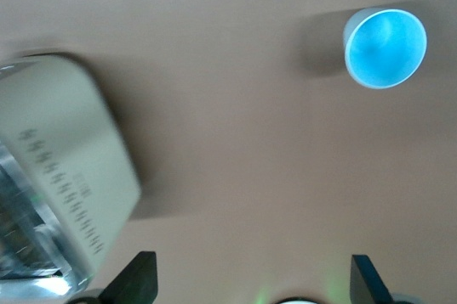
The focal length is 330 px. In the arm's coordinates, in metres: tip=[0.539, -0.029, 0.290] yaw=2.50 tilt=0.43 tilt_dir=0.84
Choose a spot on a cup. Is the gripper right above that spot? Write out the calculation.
Cup: at (385, 38)
Where the gripper would land: (274, 83)
Gap right in the picture ≈ 0.128 m
Gap up in the picture ≈ 0.057 m
Picture right, in the arm's axes = (cos(yaw), sin(yaw)) = (cos(2.50), sin(2.50)) = (-0.801, 0.598)
Picture up, in the arm's axes = (-sin(yaw), cos(yaw)) = (-0.598, -0.801)
Move = gap right * picture right + gap up * picture up = 0.128 * (-0.801, 0.598) + 0.057 * (-0.598, -0.801) = (-0.137, 0.031) m
New position = tip + move = (0.539, -0.029) + (-0.137, 0.031) = (0.402, 0.002) m
Distance to move = sqrt((-0.137)^2 + 0.031^2) = 0.140 m
Lined up (within 0.02 m)? 0.140 >= 0.02, so no
